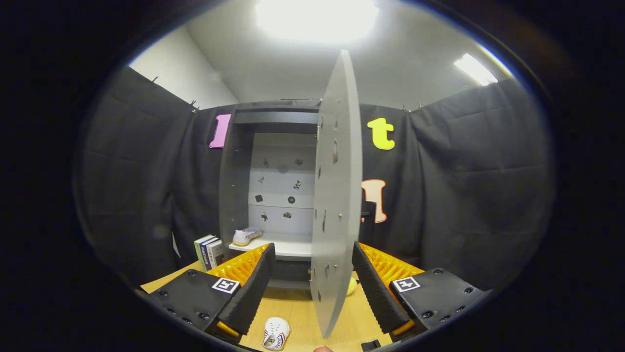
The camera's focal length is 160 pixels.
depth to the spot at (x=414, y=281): 5.5 cm
